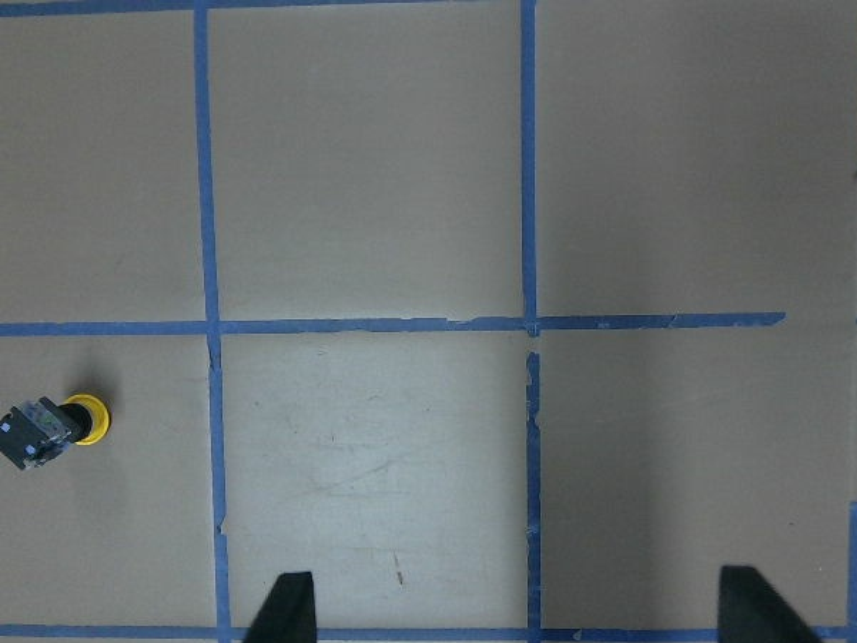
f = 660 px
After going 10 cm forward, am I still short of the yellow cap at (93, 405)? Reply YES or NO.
YES.
